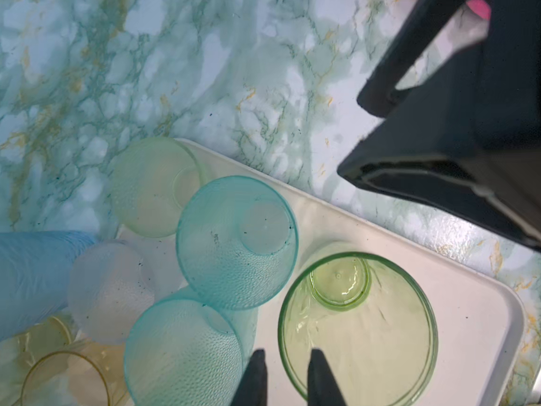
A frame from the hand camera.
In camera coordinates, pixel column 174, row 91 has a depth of 33.1 centimetres.
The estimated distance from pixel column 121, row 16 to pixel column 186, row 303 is 30.1 centimetres.
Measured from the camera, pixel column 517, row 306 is 27.7 centimetres away.
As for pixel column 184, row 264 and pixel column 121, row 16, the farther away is pixel column 121, row 16.
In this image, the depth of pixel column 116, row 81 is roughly 34.0 centimetres.
